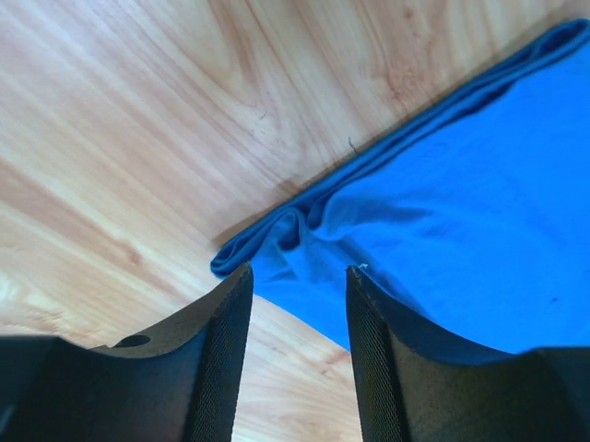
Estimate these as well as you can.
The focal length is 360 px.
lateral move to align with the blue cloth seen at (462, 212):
3.8 in right
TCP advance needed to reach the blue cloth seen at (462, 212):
2.5 in
